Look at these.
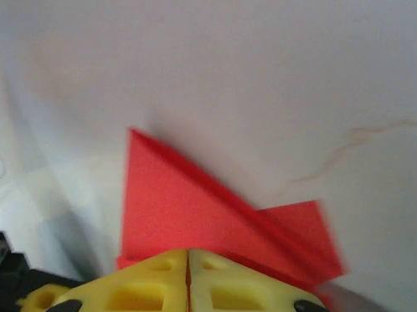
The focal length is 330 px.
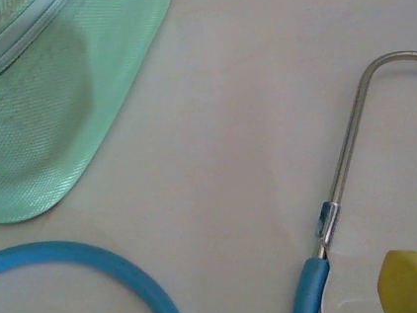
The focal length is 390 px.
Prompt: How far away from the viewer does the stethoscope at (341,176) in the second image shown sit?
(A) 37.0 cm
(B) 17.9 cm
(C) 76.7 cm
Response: (B) 17.9 cm

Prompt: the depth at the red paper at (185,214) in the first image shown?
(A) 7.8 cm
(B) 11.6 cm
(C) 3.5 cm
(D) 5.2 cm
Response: (B) 11.6 cm

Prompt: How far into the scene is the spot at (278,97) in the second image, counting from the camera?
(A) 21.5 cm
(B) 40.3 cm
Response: (A) 21.5 cm

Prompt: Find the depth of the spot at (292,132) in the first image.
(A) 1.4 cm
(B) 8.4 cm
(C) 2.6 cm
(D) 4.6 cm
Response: (B) 8.4 cm

